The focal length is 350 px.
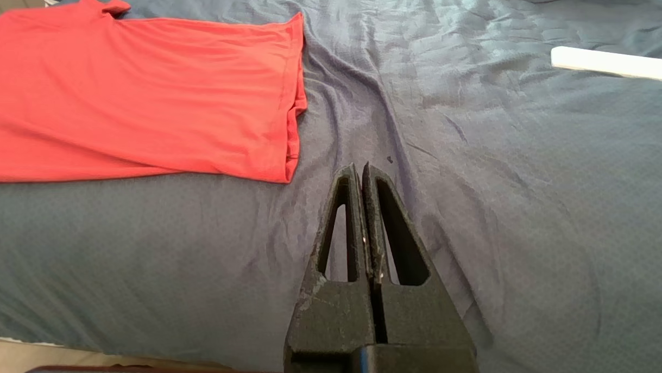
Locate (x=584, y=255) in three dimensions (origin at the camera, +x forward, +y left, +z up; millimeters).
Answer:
(323, -232, -63)

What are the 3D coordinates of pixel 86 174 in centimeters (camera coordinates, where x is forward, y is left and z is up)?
(36.8, 26.0, 1.3)

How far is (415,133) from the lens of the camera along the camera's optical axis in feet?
1.27

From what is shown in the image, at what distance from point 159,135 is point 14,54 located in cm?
36.9

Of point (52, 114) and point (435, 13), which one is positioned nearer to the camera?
point (52, 114)

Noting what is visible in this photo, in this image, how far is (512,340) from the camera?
0.29 meters

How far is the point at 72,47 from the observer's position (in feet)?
1.78

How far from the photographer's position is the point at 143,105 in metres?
0.41

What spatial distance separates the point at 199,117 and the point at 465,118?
0.31 meters

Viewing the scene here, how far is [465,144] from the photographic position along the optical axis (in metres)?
0.38

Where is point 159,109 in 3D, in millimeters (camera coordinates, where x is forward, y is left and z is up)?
(410, 203, 91)

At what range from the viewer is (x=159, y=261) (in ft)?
1.07

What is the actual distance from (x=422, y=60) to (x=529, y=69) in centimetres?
14.7

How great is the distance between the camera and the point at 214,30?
0.58 meters

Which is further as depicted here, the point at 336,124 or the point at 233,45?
the point at 233,45

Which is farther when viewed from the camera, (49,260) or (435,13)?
(435,13)

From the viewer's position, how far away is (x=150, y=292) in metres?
0.33

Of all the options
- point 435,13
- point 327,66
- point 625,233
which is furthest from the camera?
point 435,13

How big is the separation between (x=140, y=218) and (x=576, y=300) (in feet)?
1.34

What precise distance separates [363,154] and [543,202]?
19.0 centimetres

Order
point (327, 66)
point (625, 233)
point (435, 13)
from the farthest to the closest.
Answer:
1. point (435, 13)
2. point (327, 66)
3. point (625, 233)

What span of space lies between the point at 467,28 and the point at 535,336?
484mm

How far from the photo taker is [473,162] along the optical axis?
1.188ft
